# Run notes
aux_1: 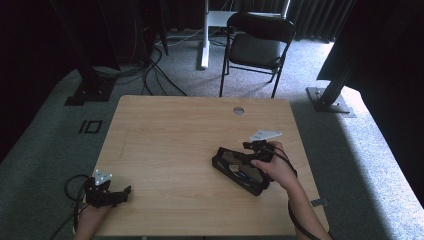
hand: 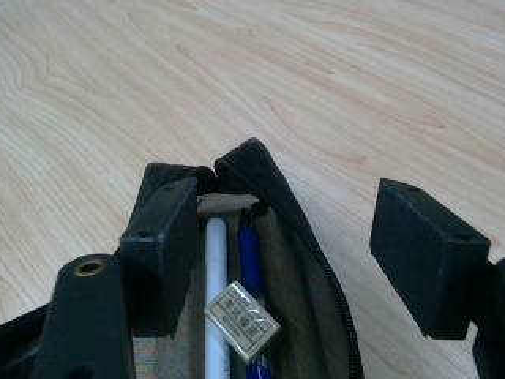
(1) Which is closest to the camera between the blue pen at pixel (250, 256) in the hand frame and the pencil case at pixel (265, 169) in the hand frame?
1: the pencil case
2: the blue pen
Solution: 1
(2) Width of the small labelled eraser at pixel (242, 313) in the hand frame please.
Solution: 2.3 centimetres.
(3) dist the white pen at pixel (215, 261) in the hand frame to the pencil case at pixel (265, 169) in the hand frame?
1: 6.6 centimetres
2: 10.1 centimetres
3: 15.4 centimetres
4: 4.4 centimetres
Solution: 1
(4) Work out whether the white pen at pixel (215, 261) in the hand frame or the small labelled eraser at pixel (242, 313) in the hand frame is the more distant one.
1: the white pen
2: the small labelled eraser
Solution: 1
